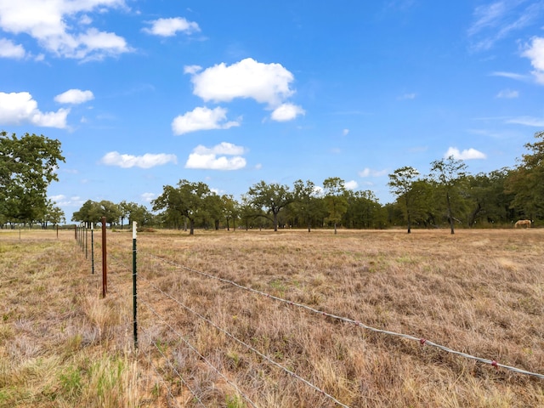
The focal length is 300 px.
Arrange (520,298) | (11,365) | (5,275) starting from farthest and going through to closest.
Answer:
(5,275) > (520,298) > (11,365)

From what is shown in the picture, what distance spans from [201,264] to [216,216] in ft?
161

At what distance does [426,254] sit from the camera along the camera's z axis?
1884 cm

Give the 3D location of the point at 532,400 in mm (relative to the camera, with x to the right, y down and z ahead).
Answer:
(3274, 2473, 3758)

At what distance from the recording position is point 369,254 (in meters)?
19.2

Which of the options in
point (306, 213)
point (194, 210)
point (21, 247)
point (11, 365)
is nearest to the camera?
point (11, 365)

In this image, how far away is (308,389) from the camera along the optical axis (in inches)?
150

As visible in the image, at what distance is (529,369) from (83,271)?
1493 centimetres

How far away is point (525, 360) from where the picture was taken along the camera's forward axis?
14.9 feet

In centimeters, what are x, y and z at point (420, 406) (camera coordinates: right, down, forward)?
(172, 235, 347)

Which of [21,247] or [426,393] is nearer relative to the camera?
[426,393]

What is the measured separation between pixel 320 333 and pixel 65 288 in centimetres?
882

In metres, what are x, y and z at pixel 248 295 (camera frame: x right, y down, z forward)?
(-0.68, 2.68, 8.76)

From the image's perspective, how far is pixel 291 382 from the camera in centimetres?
399

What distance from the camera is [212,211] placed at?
2452 inches

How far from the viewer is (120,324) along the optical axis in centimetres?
623

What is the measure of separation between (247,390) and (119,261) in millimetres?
15186

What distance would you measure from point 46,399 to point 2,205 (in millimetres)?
24659

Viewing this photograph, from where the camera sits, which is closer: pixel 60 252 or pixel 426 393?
pixel 426 393

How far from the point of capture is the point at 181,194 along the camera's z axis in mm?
58438

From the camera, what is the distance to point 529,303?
7.57 m

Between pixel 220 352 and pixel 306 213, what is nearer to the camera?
pixel 220 352

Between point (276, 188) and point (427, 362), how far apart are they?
6694 cm
